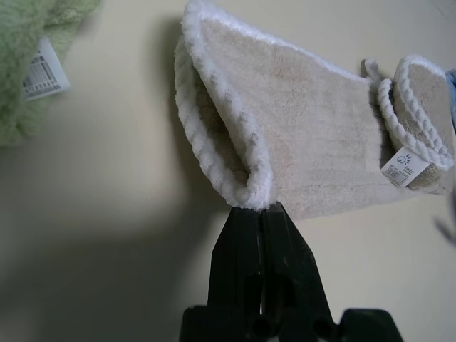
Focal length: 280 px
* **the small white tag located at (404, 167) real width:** 1.2 inches
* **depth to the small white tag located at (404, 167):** 10.1 inches
